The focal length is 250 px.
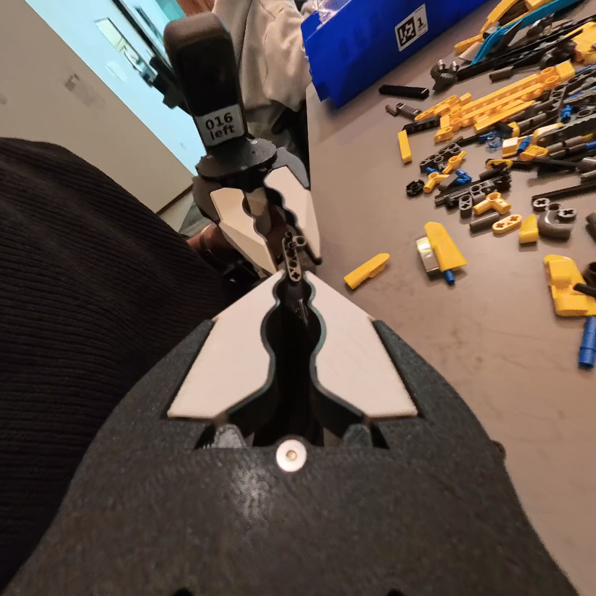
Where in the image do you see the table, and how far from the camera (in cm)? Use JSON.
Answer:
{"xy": [450, 351], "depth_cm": 14.4}

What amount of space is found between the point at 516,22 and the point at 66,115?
4327 mm

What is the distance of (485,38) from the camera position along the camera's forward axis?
0.867 ft

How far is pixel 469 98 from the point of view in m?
0.24

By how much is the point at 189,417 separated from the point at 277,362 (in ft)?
0.58

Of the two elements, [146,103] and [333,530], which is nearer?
[333,530]

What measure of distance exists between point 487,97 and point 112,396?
40.5 cm

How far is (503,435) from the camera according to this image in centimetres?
11.5

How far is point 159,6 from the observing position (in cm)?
390.6

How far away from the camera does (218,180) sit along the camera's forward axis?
8.50 inches

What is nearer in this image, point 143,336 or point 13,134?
point 143,336

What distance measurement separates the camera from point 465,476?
0.05 meters

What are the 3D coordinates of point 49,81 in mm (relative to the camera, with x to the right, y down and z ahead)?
(-2672, -2328, 2692)

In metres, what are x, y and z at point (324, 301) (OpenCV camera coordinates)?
(0.011, 0.001, 0.107)

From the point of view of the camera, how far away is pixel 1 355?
0.15m

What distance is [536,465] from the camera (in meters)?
0.10

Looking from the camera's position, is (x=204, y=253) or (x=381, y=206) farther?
(x=204, y=253)

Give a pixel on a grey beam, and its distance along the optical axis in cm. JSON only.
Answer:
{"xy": [292, 258], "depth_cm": 14.3}

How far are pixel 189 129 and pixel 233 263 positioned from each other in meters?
4.68
